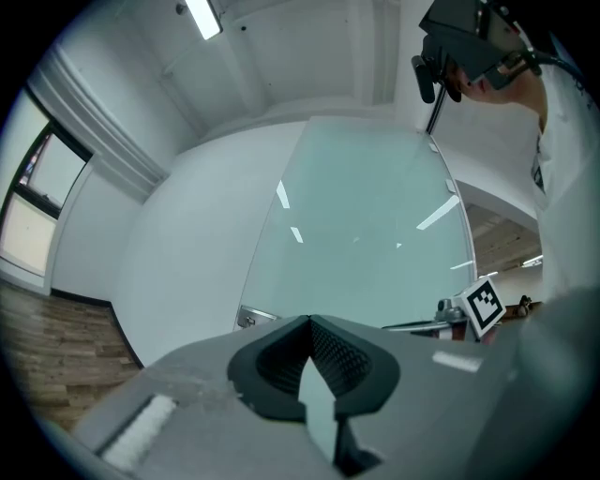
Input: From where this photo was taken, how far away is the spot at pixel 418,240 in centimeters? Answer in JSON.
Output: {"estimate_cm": 43.0}
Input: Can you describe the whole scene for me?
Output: A fisheye view looks past dark gripper jaws toward a large, pale green glass panel against a white wall. A person wearing a dark headset is at the upper right, near a black-and-white square marker. On the left there is a dark-framed window and a wood-look floor.
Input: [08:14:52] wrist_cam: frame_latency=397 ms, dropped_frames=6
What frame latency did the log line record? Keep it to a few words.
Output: 397 ms
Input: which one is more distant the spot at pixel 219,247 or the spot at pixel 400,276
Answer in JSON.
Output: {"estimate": "spot at pixel 219,247"}
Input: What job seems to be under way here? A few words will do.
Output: Possibly wiping or cleaning the glass panel
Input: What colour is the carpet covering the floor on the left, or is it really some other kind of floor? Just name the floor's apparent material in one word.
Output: Wood
